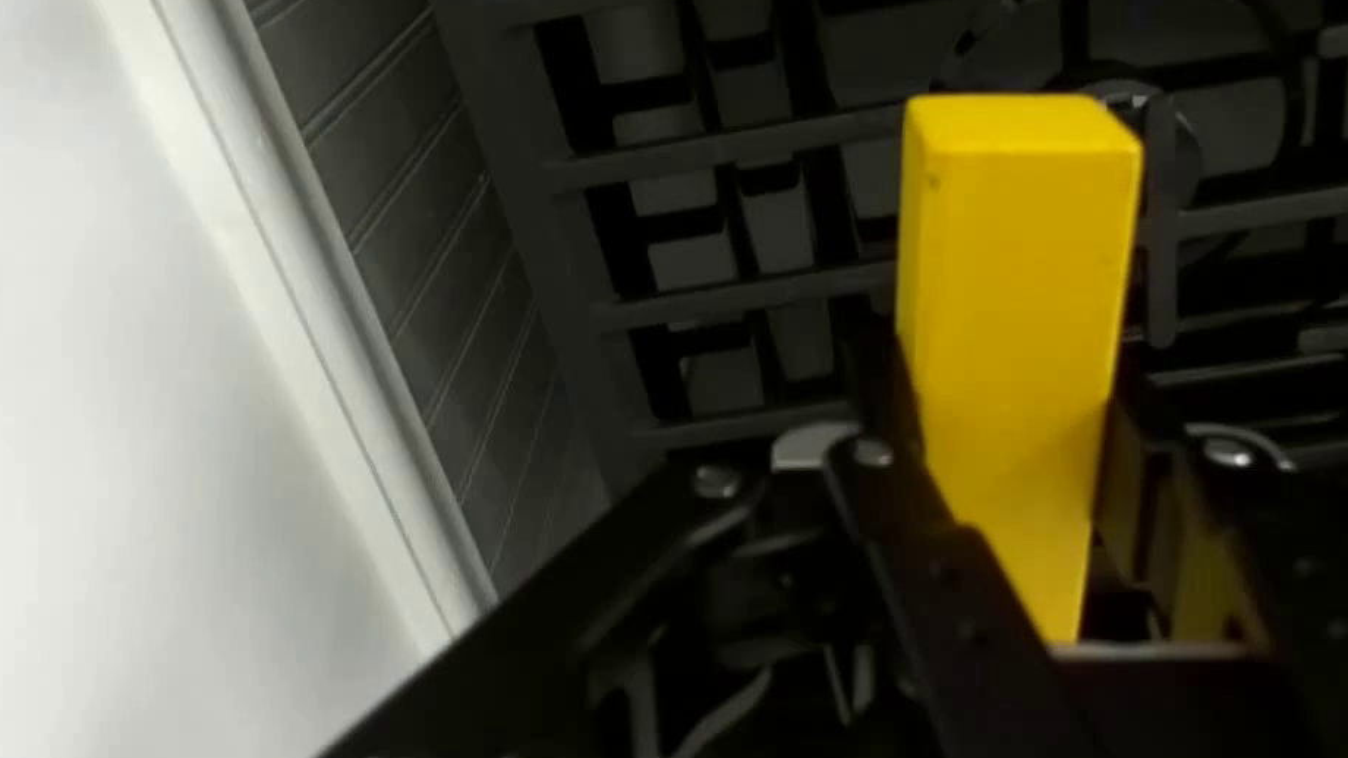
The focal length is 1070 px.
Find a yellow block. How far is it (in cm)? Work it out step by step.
Pixel: (1019, 192)
Edges: (907, 362), (1112, 370)
Apparent span = sqrt((1112 - 907)**2 + (370 - 362)**2) = 205 px
True span ~ 2.8 cm
Depth = focal length * true span / apparent span = 1070 * 2.8 / 205 = 14.6 cm
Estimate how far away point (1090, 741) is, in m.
0.075
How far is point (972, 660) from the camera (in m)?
0.085
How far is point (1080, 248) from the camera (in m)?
0.144
